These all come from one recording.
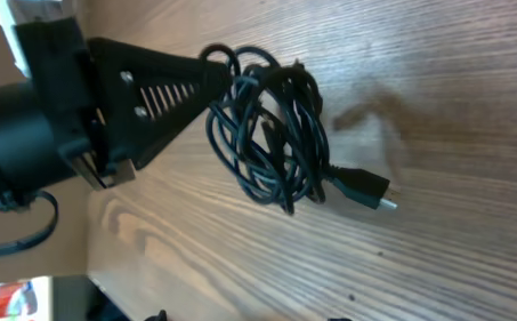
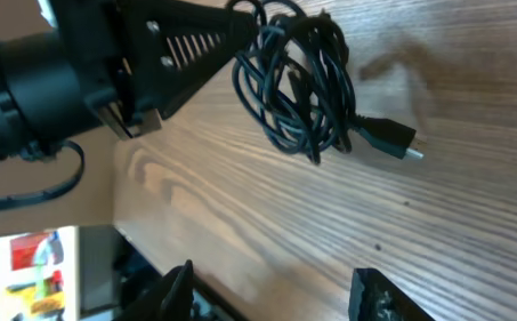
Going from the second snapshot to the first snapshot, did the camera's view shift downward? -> No
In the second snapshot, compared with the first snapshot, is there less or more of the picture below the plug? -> More
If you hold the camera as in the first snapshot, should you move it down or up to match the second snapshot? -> Down
